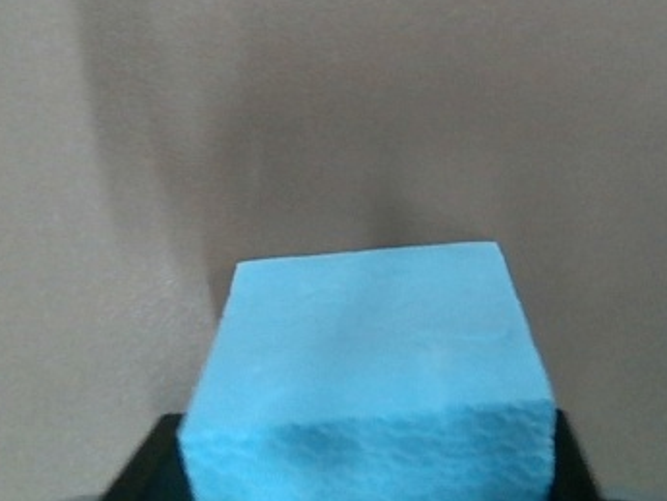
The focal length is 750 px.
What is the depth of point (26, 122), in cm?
15.6
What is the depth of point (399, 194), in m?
0.17
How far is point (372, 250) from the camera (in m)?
0.17
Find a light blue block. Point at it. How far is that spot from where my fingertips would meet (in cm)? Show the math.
Where the fingertips would meet: at (363, 438), depth ≈ 16.4 cm
Light blue block: at (366, 432), depth ≈ 12.0 cm
Ahead = object depth - fingertip depth = 12.0 - 16.4 = -4.4 cm
Right of the fingertips ≈ 0.3 cm
Down from the fingertips ≈ -1.7 cm
Straight-line distance = sqrt(ahead^2 + right^2 + down^2) = sqrt((-4.4)^2 + 0.3^2 + (-1.7)^2) = 4.7 cm
